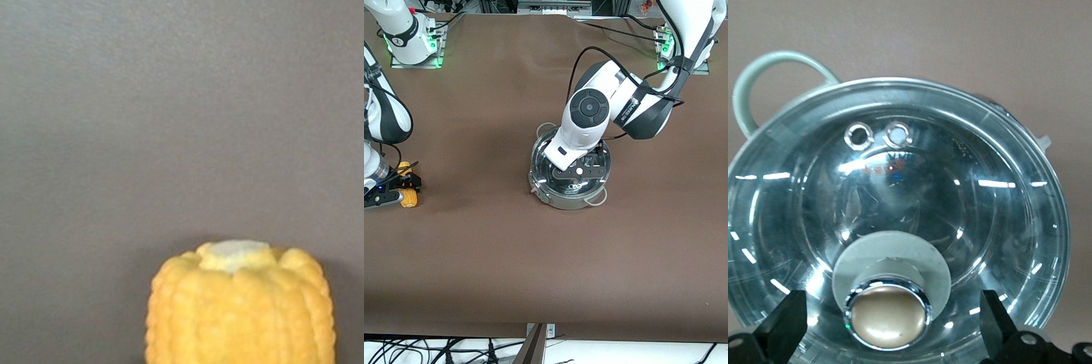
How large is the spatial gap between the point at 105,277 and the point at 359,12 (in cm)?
11.5

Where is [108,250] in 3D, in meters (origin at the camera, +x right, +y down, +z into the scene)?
(-0.023, 0.022, 0.195)

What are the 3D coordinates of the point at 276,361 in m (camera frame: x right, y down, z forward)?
(0.024, 0.045, 0.146)

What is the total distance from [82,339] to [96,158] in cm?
5.9

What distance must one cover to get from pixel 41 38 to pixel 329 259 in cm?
11.4

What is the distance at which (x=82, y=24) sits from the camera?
191 mm

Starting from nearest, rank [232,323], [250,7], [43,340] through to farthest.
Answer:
1. [232,323]
2. [250,7]
3. [43,340]

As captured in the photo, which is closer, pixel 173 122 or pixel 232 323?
pixel 232 323

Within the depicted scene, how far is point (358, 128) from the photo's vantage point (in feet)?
0.575

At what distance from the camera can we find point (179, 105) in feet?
0.612

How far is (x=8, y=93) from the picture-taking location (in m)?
0.197

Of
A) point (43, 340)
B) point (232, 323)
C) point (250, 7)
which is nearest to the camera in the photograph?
point (232, 323)

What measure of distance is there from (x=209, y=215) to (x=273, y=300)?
0.045 metres

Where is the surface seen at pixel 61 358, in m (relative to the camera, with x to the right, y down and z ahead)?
(-0.038, 0.057, 0.201)

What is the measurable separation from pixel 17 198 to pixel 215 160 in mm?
65

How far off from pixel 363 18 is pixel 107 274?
0.114 meters

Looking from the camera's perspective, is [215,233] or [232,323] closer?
[232,323]

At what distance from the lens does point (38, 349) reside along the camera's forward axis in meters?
0.202

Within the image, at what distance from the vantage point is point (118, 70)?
19.0cm

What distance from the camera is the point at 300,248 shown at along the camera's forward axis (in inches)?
7.16

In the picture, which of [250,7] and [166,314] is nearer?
[166,314]

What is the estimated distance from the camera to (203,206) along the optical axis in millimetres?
187

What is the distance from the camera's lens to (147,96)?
0.188 meters
